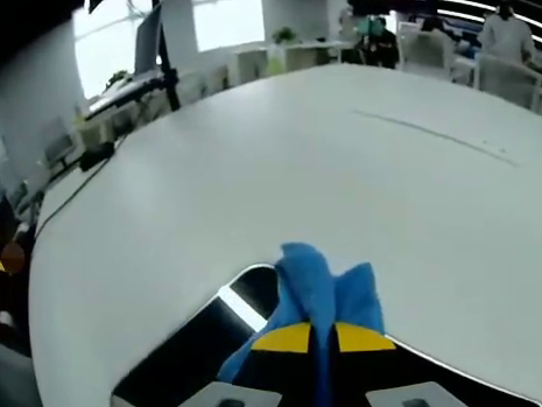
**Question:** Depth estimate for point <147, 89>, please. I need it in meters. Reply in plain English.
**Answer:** That's 0.657 m.

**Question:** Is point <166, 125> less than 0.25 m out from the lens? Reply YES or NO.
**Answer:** NO

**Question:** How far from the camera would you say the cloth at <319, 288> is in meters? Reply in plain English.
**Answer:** The camera is 0.115 m from the cloth at <319, 288>.

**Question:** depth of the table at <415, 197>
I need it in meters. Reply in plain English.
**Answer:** 0.199 m, roughly.

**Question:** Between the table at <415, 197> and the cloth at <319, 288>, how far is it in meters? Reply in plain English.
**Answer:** Estimated: 0.145 m.

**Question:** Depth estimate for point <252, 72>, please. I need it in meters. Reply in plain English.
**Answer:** Looks like 3.957 m.

